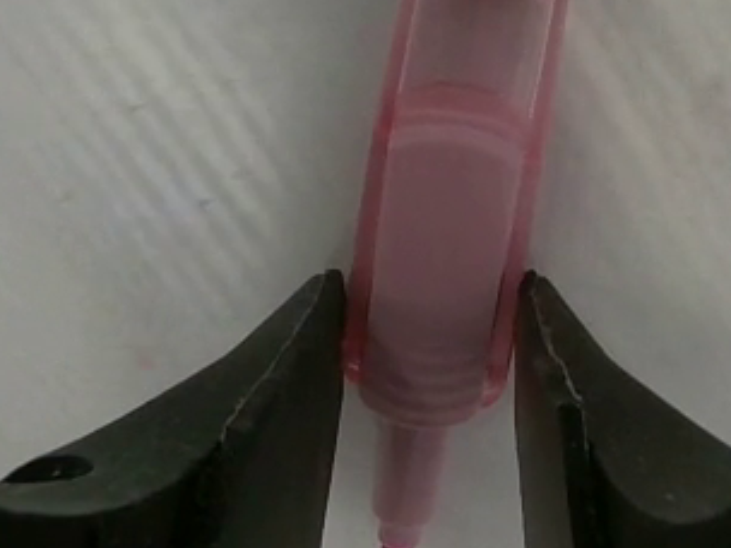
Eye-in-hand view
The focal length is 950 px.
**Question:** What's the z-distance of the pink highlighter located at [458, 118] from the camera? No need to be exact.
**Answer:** It's 13 centimetres away.

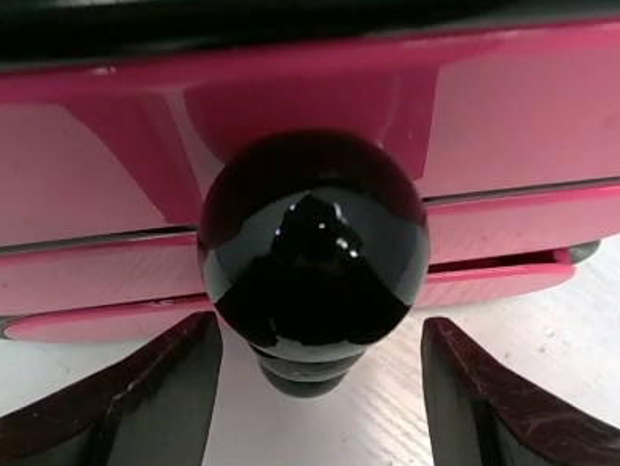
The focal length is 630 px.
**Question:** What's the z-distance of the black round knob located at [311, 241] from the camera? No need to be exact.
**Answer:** It's 7 centimetres away.

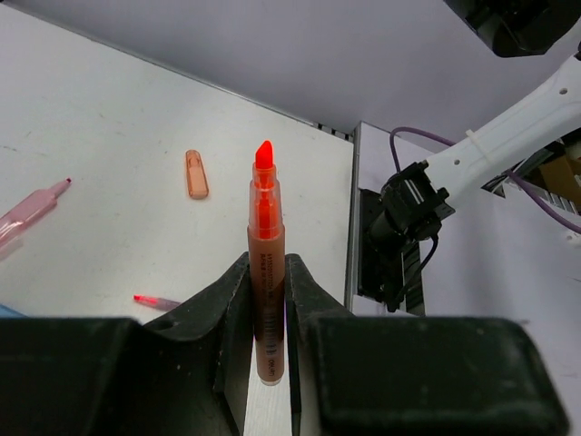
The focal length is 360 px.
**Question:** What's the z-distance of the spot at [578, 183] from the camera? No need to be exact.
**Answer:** It's 179 centimetres away.

